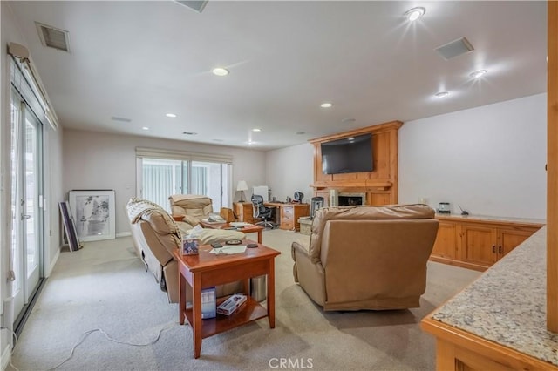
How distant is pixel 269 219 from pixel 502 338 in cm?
679

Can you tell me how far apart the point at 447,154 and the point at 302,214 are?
3393mm

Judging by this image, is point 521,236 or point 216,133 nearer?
point 521,236

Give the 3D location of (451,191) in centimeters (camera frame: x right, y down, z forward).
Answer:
(278, 9, 410)

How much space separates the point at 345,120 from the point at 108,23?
363 cm

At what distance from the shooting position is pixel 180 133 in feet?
18.3

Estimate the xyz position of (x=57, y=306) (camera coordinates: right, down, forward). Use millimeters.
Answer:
(-2146, 1168, 2457)

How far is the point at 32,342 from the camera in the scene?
1.89 m

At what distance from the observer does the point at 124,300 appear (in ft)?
8.52

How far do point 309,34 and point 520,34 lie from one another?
165cm

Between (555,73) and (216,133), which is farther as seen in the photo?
(216,133)

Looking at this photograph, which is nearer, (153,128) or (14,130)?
(14,130)

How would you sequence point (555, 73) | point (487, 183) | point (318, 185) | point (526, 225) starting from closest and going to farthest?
point (555, 73)
point (526, 225)
point (487, 183)
point (318, 185)

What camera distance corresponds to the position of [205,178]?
7.26m

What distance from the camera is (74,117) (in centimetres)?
429

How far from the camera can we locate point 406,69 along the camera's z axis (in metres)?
2.57

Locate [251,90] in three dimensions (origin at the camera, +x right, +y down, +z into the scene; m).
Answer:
(-0.33, -1.16, 3.08)

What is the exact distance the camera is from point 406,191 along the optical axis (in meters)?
4.63

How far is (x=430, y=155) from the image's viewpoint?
171 inches

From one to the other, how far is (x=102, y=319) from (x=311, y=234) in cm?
198

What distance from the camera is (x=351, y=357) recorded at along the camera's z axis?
67.8 inches

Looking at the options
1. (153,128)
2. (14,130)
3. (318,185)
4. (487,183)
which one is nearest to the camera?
(14,130)

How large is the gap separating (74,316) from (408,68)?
3.92m
